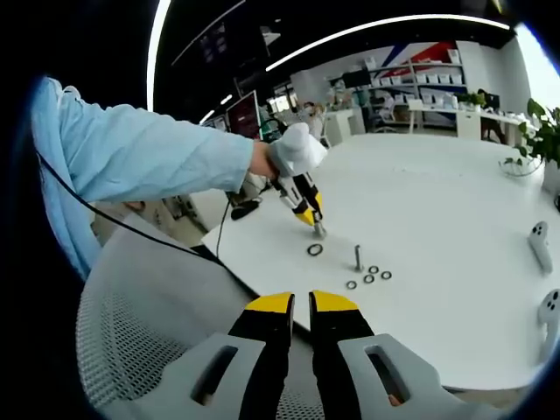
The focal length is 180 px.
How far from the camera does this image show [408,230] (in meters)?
0.345

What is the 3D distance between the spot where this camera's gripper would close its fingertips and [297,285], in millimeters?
218

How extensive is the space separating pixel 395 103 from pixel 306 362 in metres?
5.613

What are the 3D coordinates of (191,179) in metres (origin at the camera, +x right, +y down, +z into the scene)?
(-0.156, -0.049, 0.257)

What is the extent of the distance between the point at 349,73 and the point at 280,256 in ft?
14.661

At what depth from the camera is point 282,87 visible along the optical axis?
4657 millimetres

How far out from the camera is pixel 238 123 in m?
0.932

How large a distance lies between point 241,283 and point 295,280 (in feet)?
0.438

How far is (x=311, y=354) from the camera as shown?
0.699 ft

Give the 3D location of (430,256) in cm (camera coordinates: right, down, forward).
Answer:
(25.9, 8.5, 26.7)

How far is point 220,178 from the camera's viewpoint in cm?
29.3

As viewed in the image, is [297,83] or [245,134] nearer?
[245,134]

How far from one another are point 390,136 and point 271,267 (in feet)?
3.536

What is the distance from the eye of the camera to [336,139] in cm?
357.2

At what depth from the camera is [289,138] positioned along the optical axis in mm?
259

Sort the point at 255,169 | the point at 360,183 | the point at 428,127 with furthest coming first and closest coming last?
1. the point at 428,127
2. the point at 360,183
3. the point at 255,169

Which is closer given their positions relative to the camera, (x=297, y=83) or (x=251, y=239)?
(x=251, y=239)

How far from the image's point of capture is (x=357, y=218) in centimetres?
44.2

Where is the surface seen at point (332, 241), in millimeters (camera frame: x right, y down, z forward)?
(90, 67, 404)

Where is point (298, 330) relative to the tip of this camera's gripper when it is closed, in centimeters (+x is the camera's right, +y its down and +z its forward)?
(0.0, 13.4, 12.3)

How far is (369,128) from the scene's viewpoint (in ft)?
12.925

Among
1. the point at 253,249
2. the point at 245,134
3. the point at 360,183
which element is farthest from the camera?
the point at 245,134

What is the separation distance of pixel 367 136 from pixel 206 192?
204.7 centimetres

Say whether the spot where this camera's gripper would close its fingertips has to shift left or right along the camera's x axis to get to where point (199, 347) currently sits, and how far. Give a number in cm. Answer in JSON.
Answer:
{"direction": "left", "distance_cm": 4.6}

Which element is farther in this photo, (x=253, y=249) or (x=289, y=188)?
(x=253, y=249)

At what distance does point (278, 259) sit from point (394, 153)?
0.698 metres

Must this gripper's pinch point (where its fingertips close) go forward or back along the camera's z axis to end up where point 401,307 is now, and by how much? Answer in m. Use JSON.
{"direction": "forward", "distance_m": 0.092}
